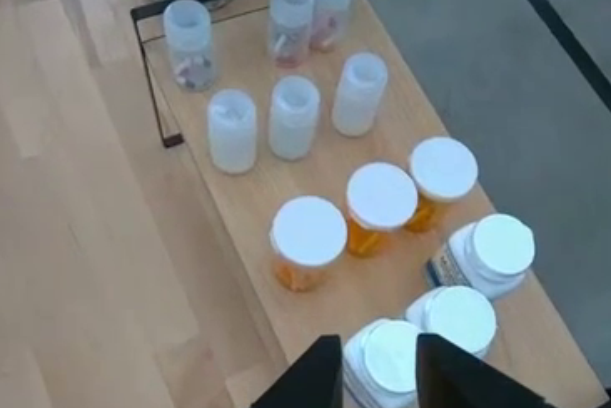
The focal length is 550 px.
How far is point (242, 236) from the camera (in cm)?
38.9
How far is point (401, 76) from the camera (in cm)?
45.3
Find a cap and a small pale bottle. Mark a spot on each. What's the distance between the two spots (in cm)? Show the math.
Cap: at (379, 193), depth ≈ 34.0 cm
Small pale bottle: at (364, 76), depth ≈ 38.4 cm
Offset in the image plane ≈ 8.9 cm
Depth offset = 38.4 − 34.0 = 4.4 cm
Straight-line distance = √(offset in the image plane² + depth offset²) = √(8.9² + 4.4²) = 9.9 cm
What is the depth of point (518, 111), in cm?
163.0
